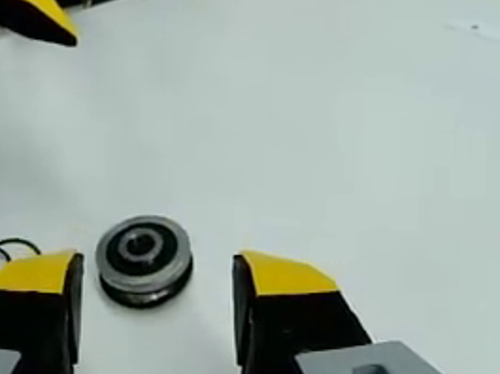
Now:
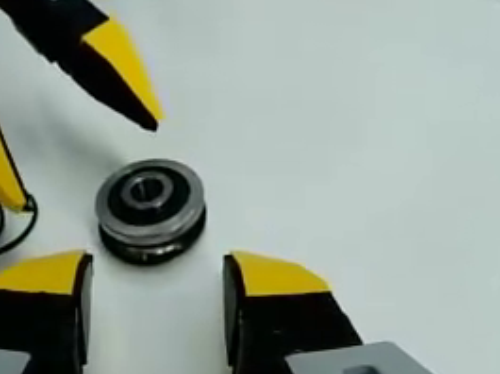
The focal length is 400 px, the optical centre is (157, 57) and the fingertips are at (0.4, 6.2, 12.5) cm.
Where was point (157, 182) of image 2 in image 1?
[149, 237]
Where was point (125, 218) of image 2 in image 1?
[121, 268]
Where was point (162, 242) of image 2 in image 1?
[155, 290]
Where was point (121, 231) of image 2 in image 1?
[119, 280]
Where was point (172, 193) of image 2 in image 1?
[162, 247]
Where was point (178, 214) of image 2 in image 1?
[168, 265]
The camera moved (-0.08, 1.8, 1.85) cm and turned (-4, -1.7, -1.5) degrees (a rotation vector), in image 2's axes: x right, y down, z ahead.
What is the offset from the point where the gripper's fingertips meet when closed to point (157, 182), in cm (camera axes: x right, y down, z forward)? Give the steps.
Same point in image 1: (149, 237)
Lens distortion: too large to triangulate
Estimated depth ≈ 14.7 cm
Right of the camera = (x − centre x) × depth ÷ focal length = (157 − 157) × 14.7 ÷ 400 = 0.0 cm
Down from the camera = (y − centre y) × depth ÷ focal length = (182 − 57) × 14.7 ÷ 400 = 4.6 cm
Offset = (right, down, depth) − fingertips = (0.0, 4.6, 14.7) − (0.4, 6.2, 12.5) = (-0.4, -1.6, 2.2) cm
Would the fingertips close on that exact spot? no
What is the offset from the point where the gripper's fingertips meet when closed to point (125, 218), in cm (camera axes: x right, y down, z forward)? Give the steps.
Same point in image 1: (121, 268)
Lens distortion: too large to triangulate
Estimated depth ≈ 13.6 cm
Right of the camera ≈ -1.2 cm
Down from the camera ≈ 5.8 cm
Offset = (right, down, depth) − fingertips = (-1.2, 5.8, 13.6) − (0.4, 6.2, 12.5) = (-1.6, -0.4, 1.1) cm
Would the fingertips close on that exact spot? maybe
